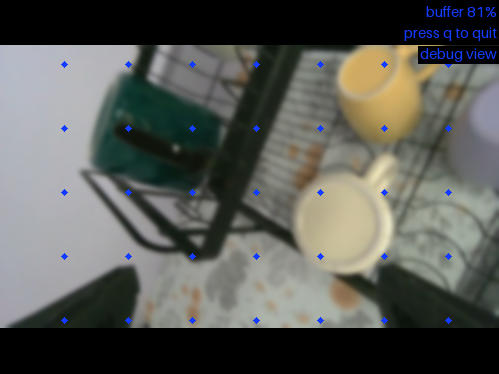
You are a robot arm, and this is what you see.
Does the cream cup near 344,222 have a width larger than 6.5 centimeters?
yes

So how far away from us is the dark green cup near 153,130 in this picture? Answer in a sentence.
The estimated depth of the dark green cup near 153,130 from the camera is 19 centimeters.

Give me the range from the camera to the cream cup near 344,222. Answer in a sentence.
The cream cup near 344,222 appears at a camera distance of 25 centimeters.

